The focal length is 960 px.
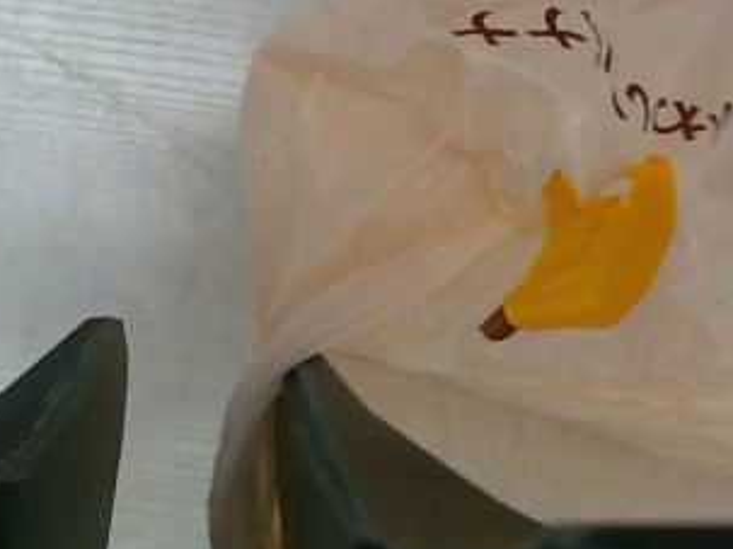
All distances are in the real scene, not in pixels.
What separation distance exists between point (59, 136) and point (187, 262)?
5.5cm

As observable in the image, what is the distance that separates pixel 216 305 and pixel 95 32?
0.092m

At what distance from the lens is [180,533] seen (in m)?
0.301

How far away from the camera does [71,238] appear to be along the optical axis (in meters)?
0.284

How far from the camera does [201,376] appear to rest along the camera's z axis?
298 mm

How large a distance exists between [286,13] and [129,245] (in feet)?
0.287

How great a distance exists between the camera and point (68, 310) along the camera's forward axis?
0.286 metres

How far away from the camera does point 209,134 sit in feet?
0.957

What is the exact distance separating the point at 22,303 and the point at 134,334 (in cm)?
3.6

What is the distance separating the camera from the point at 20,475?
0.082 meters

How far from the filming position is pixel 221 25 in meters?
0.290

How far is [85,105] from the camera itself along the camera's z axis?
0.924 ft

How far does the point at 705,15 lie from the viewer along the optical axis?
0.841 feet

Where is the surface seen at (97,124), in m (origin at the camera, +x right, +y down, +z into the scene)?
(-0.083, -0.046, 0.283)

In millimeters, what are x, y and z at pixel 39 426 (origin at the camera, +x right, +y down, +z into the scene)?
(-34, 16, 96)

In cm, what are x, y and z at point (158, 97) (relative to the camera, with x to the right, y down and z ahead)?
(-6.4, -5.4, 28.7)
